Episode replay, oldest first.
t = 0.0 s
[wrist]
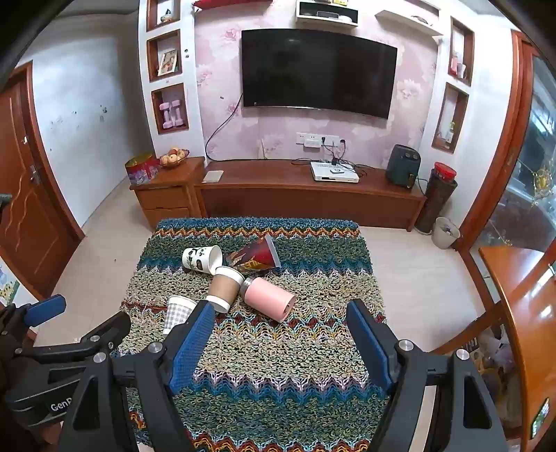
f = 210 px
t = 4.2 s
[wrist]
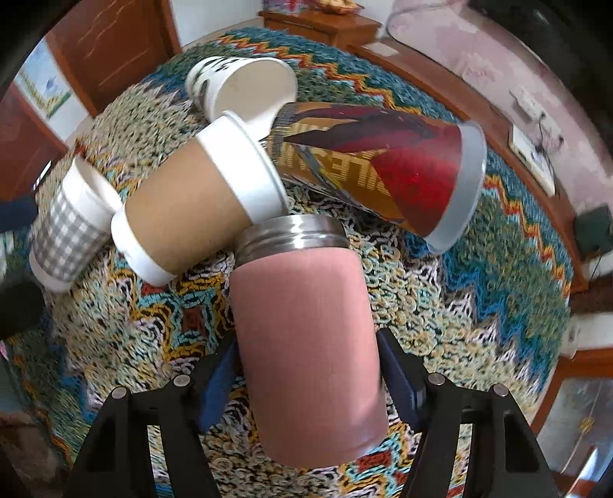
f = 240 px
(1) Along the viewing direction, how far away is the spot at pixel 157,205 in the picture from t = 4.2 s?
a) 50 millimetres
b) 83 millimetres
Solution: b
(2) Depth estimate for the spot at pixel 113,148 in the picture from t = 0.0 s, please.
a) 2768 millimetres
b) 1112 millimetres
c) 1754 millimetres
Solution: c
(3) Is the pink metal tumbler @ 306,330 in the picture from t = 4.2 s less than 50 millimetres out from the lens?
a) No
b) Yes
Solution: a
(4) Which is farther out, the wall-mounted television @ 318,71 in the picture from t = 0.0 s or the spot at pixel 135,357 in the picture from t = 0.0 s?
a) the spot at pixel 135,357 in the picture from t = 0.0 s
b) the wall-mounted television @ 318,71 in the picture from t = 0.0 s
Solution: b
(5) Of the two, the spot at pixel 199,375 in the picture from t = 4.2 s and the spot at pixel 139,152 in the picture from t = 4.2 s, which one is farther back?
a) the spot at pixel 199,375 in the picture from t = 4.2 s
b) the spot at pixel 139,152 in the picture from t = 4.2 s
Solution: b
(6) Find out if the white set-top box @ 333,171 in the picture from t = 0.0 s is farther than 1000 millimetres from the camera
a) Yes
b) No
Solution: a
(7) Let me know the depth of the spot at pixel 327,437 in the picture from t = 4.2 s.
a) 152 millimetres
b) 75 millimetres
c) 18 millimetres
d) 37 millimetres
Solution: b
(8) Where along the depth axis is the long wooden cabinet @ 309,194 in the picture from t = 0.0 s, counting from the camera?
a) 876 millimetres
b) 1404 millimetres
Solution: b
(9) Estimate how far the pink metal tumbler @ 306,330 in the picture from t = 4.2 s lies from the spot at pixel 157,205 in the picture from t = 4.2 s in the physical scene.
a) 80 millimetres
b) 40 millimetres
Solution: a
